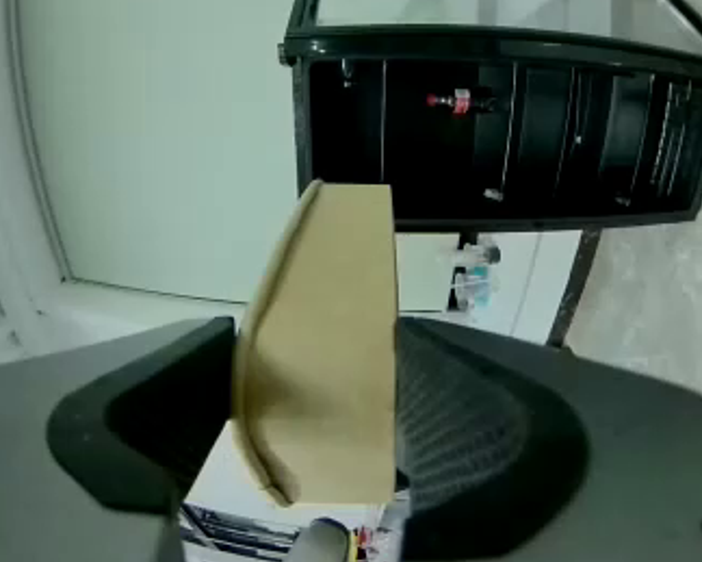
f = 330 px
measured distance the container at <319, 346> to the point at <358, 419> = 2.6 cm
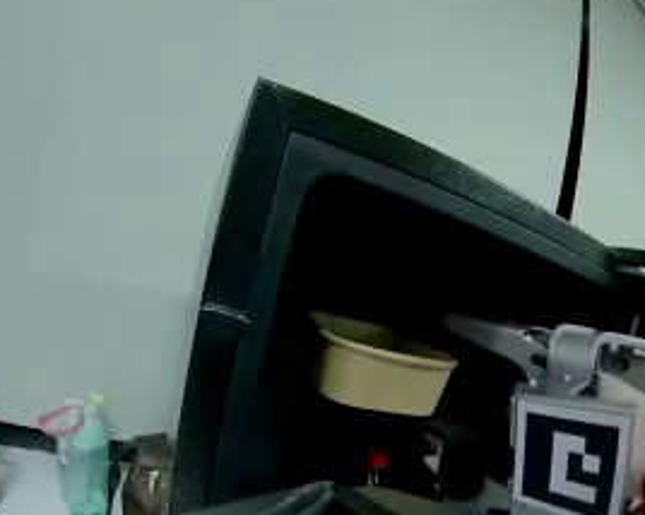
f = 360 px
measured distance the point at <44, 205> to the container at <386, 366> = 66.9 cm
